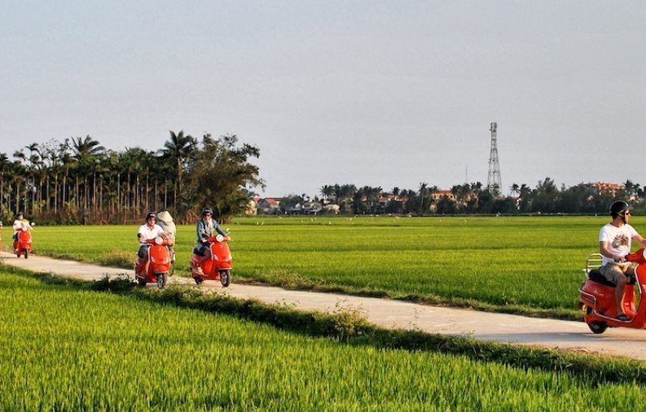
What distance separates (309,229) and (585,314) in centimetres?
6610

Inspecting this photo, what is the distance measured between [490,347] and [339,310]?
3.31 meters

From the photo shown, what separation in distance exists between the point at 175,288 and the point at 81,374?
339 inches

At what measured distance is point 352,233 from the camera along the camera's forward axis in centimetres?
6459

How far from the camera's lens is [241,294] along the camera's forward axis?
17.2 m

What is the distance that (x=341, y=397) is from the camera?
7.34 meters

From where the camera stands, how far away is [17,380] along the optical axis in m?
7.91

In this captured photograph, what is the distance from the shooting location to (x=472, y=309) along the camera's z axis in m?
14.8

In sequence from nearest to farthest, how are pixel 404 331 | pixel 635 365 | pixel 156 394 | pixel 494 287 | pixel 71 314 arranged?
pixel 156 394 → pixel 635 365 → pixel 404 331 → pixel 71 314 → pixel 494 287

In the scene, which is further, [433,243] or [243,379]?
[433,243]

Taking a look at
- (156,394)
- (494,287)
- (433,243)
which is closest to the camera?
(156,394)

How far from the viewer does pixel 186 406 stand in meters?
6.91

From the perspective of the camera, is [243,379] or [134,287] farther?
[134,287]

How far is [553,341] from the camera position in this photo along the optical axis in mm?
10763

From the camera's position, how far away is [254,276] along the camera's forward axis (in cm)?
2220

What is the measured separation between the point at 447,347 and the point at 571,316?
3937 mm

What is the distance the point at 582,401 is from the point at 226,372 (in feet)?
10.6

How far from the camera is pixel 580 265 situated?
26.6 m

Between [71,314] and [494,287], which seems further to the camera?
[494,287]

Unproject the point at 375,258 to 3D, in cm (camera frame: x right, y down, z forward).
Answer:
(180, 179, 3052)

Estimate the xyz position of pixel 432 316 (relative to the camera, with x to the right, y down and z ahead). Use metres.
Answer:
(1.64, 1.66, 13.52)

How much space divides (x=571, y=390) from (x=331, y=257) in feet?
77.0

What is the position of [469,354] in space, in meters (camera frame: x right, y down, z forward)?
(1.63, 1.65, 9.97)
